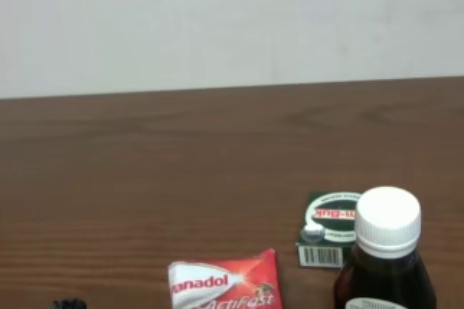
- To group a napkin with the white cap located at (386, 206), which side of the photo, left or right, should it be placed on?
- Right.
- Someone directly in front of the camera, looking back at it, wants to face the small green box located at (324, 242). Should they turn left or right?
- Left.
